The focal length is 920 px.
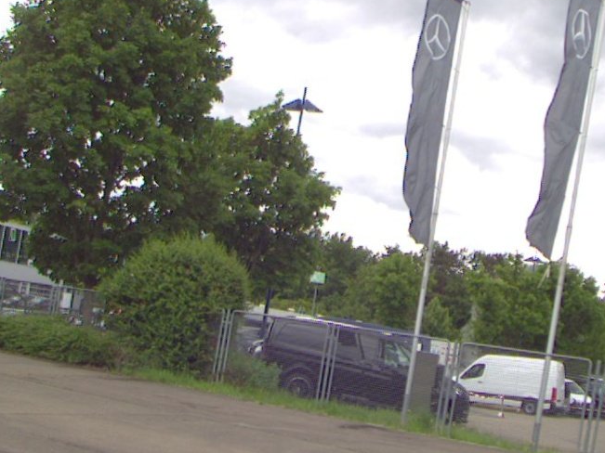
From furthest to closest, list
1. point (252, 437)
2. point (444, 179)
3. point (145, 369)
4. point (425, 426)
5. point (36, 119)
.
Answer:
point (36, 119) > point (145, 369) > point (444, 179) > point (425, 426) > point (252, 437)

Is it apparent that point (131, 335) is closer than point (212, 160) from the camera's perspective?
Yes

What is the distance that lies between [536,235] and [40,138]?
12.1 metres

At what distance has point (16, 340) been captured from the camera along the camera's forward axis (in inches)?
787

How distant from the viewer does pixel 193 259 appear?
19.5m

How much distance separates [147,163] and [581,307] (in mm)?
43472

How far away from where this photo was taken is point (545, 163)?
15.0 m

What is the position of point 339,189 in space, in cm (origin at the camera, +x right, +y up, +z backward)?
(120, 110, -2988)

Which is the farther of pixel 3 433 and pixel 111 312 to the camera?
pixel 111 312

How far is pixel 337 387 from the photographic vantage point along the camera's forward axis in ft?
56.2

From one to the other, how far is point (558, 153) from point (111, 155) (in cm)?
1114

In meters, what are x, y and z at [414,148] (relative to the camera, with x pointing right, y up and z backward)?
(2.00, 1.32, -16.65)

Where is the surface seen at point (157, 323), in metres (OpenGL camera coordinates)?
(-3.02, -1.95, -19.01)

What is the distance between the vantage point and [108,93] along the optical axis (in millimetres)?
21932

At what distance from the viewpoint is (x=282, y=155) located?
1149 inches

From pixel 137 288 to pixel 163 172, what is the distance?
10.4 ft

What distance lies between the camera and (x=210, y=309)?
19.0m

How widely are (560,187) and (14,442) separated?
10.3m

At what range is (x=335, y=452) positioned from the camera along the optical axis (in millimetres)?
10826

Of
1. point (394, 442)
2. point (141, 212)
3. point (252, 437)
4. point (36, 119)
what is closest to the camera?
point (252, 437)

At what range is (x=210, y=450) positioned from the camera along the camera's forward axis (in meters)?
9.27

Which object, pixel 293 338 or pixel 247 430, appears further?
pixel 293 338

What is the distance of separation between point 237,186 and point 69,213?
193 inches
